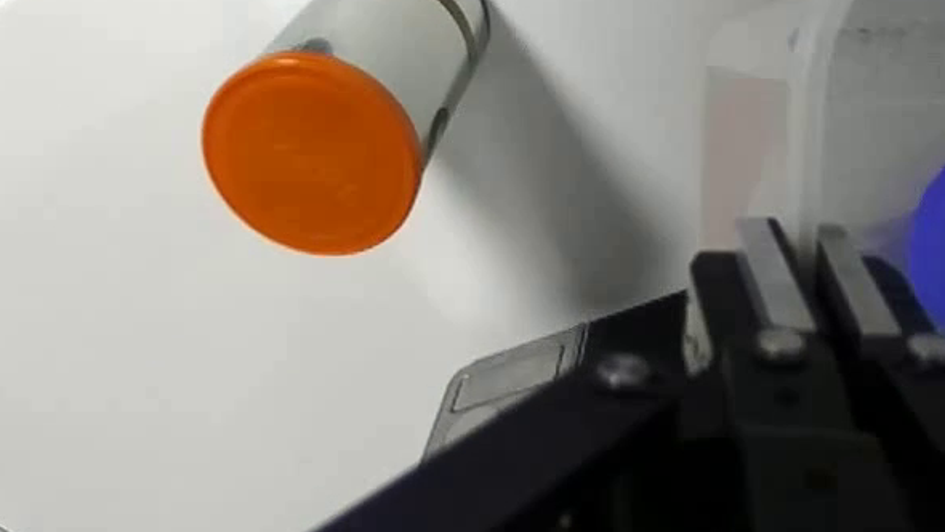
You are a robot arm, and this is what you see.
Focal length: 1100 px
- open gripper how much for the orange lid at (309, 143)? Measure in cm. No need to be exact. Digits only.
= 8
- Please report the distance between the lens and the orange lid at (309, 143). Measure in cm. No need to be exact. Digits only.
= 37
